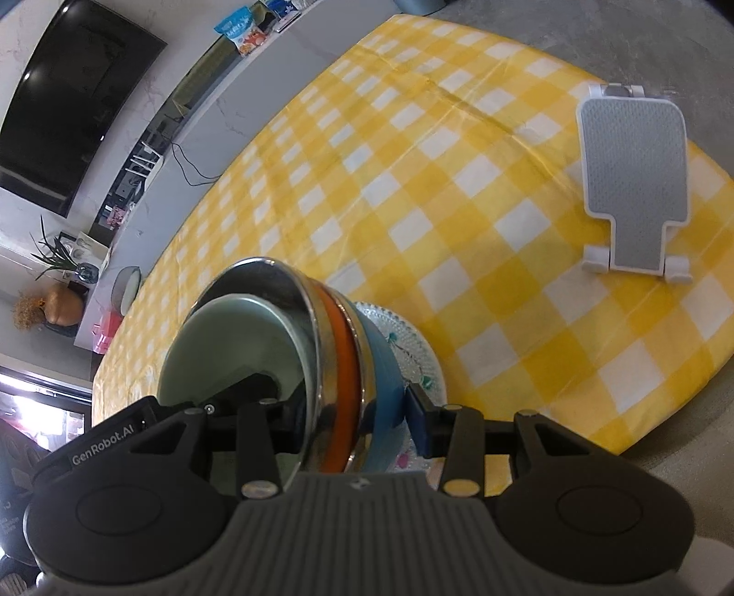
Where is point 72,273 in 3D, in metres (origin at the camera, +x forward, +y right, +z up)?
(1.709, -1.950, 0.243)

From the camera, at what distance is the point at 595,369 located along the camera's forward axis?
14.3 centimetres

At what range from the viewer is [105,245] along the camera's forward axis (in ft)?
5.692

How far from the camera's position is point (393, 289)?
0.771ft

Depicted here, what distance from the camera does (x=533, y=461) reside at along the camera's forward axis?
0.063 metres

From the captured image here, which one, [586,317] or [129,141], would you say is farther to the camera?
[129,141]

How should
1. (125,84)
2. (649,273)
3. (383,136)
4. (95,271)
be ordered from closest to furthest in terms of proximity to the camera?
1. (649,273)
2. (383,136)
3. (125,84)
4. (95,271)

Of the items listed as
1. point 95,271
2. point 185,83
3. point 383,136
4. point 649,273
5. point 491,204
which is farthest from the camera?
point 95,271

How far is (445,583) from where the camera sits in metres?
0.035

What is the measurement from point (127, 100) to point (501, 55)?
183.2 centimetres

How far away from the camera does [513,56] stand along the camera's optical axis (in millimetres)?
231

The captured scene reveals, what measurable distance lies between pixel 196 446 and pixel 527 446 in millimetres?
78

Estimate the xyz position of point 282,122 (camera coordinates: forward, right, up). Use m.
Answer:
(0.442, -0.115, 0.273)

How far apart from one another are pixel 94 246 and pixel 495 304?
2384 mm

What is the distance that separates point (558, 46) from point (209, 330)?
1093 mm

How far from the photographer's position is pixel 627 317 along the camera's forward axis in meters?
0.139

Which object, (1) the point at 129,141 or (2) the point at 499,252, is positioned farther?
(1) the point at 129,141

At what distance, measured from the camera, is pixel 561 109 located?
0.191 metres

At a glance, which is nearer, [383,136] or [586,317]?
[586,317]

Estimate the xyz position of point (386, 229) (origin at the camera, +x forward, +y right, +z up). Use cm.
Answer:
(25.6, 1.9, 6.0)

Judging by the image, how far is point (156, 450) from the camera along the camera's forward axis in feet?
0.232

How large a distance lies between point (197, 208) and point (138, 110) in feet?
4.697

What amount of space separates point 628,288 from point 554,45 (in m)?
0.983
